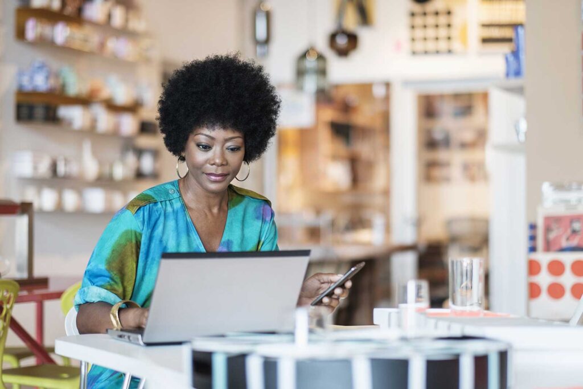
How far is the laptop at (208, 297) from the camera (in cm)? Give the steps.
Endpoints: (109, 330), (294, 325)
Physical size ≈ 35.4 cm
Size in the image = √((294 − 109)² + (330 − 325)²) = 185 px
Focal length ≈ 860 px
Depth = focal length × physical size ÷ size in the image = 860 × 35.4 ÷ 185 = 164.6 cm
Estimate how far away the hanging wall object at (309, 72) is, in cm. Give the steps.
Endpoints: (311, 46), (311, 93)
Physical size ≈ 35.4 cm
Size in the image = 93 − 46 = 47 px
Depth = focal length × physical size ÷ size in the image = 860 × 35.4 ÷ 47 = 647.7 cm
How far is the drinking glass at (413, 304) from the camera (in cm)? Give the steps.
Endpoints: (413, 279), (413, 329)
Physical size ≈ 11.7 cm
Size in the image = 329 − 279 = 50 px
Depth = focal length × physical size ÷ size in the image = 860 × 11.7 ÷ 50 = 201.2 cm
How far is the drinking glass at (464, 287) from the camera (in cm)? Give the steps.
Endpoints: (466, 257), (466, 310)
Physical size ≈ 12.5 cm
Size in the image = 310 − 257 = 53 px
Depth = focal length × physical size ÷ size in the image = 860 × 12.5 ÷ 53 = 202.8 cm
